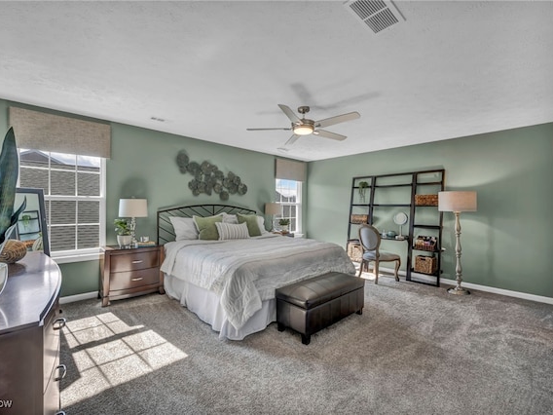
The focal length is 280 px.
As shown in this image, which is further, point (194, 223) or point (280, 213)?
point (280, 213)

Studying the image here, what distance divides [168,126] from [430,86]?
11.3ft

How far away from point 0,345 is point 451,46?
3.02m

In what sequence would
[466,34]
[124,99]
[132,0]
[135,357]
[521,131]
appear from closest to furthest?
[132,0] < [466,34] < [135,357] < [124,99] < [521,131]

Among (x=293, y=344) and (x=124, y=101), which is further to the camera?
(x=124, y=101)

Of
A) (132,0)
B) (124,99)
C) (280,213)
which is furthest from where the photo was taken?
(280,213)

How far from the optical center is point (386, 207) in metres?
5.68

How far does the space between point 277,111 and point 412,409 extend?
3.14 meters

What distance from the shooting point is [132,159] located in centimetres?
421

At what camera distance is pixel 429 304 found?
384cm

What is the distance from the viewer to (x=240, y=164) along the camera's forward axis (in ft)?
18.7

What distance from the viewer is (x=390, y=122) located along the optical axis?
3.93 metres

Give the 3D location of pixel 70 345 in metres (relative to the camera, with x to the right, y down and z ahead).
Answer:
(-1.90, 1.27, 2.53)

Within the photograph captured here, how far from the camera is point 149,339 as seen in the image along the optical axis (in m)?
2.69

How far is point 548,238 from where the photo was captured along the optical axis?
13.1 feet

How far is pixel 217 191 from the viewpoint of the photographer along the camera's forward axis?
5.29 metres

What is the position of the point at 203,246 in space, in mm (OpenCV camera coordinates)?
(-968, 523, 3703)

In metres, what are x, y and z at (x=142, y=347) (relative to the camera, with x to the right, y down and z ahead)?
(-1.23, 1.28, 2.54)

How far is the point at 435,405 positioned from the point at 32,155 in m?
4.85

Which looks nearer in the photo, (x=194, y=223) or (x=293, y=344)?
(x=293, y=344)

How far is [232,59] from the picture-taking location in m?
2.33

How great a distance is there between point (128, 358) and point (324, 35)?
9.85 feet

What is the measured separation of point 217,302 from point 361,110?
9.13ft
